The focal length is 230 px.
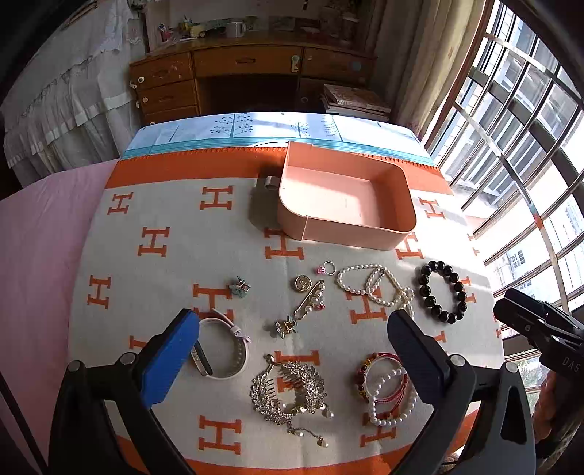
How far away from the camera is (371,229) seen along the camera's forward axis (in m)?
0.24

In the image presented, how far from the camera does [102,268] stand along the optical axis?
9.06 inches

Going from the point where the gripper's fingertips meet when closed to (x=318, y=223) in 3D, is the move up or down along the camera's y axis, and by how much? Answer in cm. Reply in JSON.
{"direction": "up", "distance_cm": 6.1}

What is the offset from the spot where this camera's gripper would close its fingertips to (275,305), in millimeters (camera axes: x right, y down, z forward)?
(-16, 27, 105)

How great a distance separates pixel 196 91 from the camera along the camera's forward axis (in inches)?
32.51

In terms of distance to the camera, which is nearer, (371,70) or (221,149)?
(221,149)

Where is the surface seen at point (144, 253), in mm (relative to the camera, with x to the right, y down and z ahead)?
(-190, 7, 248)

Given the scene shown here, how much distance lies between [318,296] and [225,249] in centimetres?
12.1

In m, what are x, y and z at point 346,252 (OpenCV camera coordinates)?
(0.069, 0.005, 0.272)

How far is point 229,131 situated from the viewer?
1.230 ft

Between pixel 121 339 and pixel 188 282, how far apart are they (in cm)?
11.7

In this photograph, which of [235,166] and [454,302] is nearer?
[454,302]

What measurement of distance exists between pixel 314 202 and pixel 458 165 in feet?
4.46

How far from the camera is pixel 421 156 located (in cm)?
40.0

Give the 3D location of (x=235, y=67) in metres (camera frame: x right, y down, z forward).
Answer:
(-0.245, -0.808, 0.746)

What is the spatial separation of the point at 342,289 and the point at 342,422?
153 mm

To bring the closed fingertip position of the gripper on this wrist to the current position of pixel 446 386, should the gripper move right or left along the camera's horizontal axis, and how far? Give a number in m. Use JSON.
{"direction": "right", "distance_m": 0.056}

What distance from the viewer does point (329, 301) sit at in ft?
0.79

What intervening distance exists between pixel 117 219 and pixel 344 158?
1.167ft

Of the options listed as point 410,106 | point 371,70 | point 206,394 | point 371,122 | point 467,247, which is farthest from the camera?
point 371,70

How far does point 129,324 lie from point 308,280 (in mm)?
222

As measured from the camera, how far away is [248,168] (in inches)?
12.79

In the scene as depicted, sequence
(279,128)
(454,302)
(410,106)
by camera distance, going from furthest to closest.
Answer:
1. (410,106)
2. (279,128)
3. (454,302)

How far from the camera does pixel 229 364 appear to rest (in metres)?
0.20

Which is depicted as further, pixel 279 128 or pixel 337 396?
pixel 279 128

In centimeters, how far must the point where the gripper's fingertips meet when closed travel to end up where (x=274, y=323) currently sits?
10.7

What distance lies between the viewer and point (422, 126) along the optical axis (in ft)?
1.90
